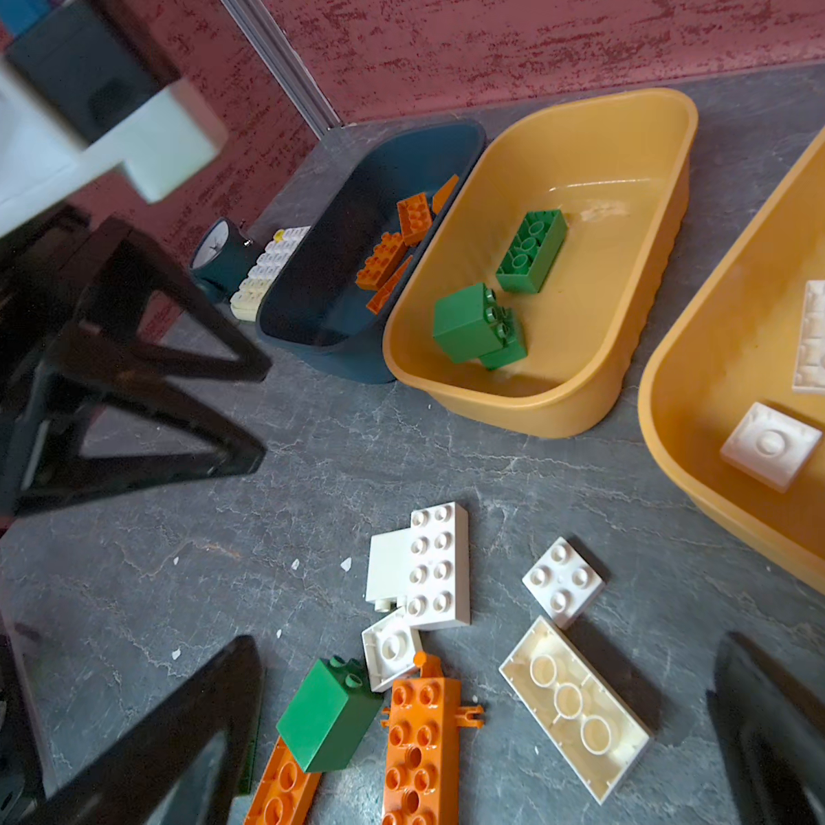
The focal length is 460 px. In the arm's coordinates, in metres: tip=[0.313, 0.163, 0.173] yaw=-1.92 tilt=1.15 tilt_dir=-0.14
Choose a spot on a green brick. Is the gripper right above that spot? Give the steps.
Green brick: at (333, 709)
Going straight down, the gripper lands at: (620, 724)
Error right in the picture: about -0.145 m
Error up in the picture: about 0.008 m
Picture right, in the arm's axes = (cos(yaw), sin(yaw)) = (cos(-1.92), sin(-1.92)) = (-0.342, -0.940)
Picture up, in the arm's axes = (-sin(yaw), cos(yaw)) = (0.940, -0.342)
Move = error right * picture right + error up * picture up = -0.145 * (-0.342, -0.940) + 0.008 * (0.940, -0.342) = (0.057, 0.134) m
New position = tip + move = (0.313, 0.163) + (0.057, 0.134) = (0.370, 0.297) m
Distance to move = sqrt(0.057^2 + 0.134^2) = 0.146 m
Lined up (within 0.02 m)? 0.146 >= 0.02, so no
